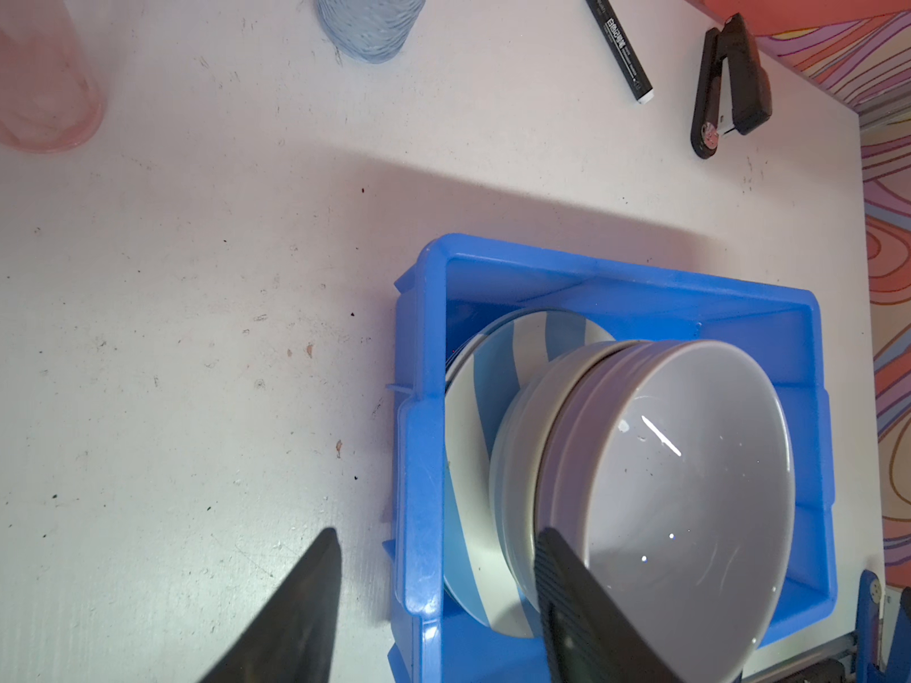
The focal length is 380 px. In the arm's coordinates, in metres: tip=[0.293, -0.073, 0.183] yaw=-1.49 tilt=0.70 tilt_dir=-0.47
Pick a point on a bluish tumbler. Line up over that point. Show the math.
Bluish tumbler: pixel (365, 27)
Spot straight below the gripper: (328, 446)
Error right in the picture ~ 0.009 m
Error up in the picture ~ 0.253 m
Picture right, in the arm's axes = (cos(yaw), sin(yaw)) = (cos(-1.49), sin(-1.49)) = (0.081, -0.997)
Picture up, in the arm's axes = (-sin(yaw), cos(yaw)) = (0.997, 0.081)
Move = error right * picture right + error up * picture up = 0.009 * (0.081, -0.997) + 0.253 * (0.997, 0.081) = (0.253, 0.012) m
Target = tip + move = (0.293, -0.073) + (0.253, 0.012) = (0.546, -0.061) m
Length of the move = sqrt(0.253**2 + 0.012**2) = 0.253 m
Already lined up (within 0.02 m)? 0.253 >= 0.02, so no
